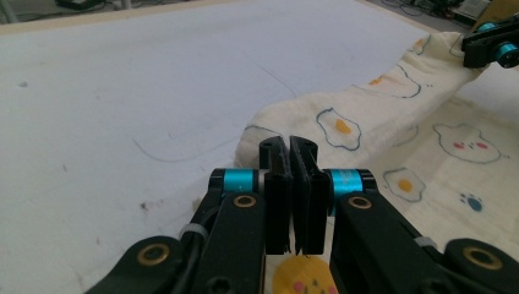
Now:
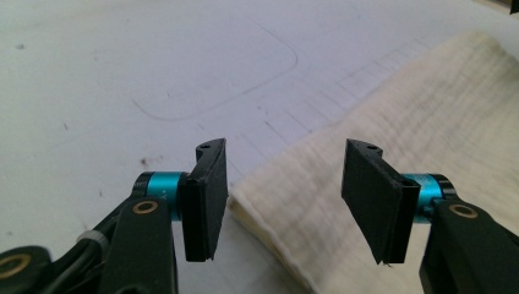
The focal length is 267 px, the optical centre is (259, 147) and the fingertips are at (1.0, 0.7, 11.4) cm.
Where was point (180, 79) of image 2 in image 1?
[181, 118]
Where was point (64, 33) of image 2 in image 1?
[67, 71]
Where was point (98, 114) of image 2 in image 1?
[98, 155]
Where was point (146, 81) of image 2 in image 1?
[147, 120]
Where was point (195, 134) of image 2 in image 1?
[196, 175]
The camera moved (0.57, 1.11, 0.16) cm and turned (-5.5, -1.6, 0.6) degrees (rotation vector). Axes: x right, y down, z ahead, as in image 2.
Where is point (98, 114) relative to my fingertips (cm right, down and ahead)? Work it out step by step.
Same point in image 1: (98, 155)
Lens distortion: small
Without the rotation = (98, 155) rotated by (5.5, 1.6, -0.6) degrees = (108, 131)
Parallax in y = 131 − 114 = 17 px
Pixels from centre = 131 − 147 = -16 px
Depth = (focal length × move down − pixels from centre × move ahead) / parallax = (267 × 1.11 − (-16) × 0.16) / 17 = (296.37 − (-2.56)) / 17 = 298.93 / 17 = 17.6 cm
Right of the camera = (x − centre x) × depth / focal length = (98 − 259) × 17.6 / 267 = -10.6 cm
Down from the camera = (y − centre y) × depth / focal length = (114 − 147) × 17.6 / 267 = -2.2 cm
From the fingertips = (right, down, depth) − fingertips = (-10.6, -2.2, 17.6) − (1.0, 0.7, 11.4) = (-11.6, -2.9, 6.2) cm
Is that point where the fingertips would close? no
